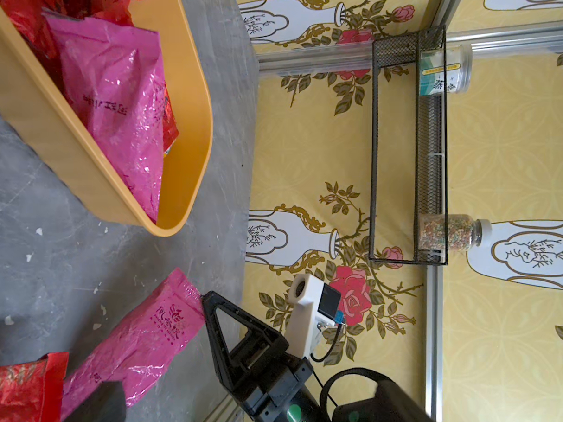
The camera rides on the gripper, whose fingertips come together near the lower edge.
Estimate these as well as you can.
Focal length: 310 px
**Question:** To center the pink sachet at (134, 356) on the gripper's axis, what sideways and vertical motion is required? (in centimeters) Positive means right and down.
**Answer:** -8.8, 11.5

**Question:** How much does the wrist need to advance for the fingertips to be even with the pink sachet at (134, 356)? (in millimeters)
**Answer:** 117

